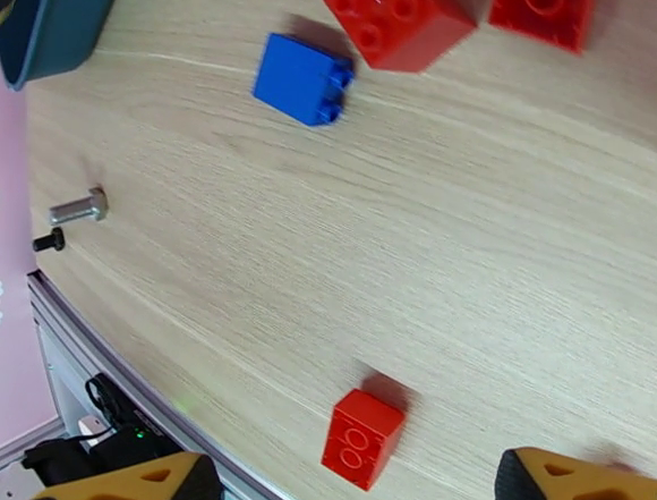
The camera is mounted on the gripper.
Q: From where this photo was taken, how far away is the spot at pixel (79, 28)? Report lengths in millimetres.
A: 278 mm or so.
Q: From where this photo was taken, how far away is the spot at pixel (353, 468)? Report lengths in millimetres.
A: 233 mm or so.
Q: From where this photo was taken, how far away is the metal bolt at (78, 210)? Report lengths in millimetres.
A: 336 mm or so.
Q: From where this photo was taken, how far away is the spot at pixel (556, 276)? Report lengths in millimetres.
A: 168 mm or so.
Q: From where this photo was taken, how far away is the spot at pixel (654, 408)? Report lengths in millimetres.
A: 153 mm or so.
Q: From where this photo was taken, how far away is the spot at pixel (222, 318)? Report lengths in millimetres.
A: 296 mm or so.
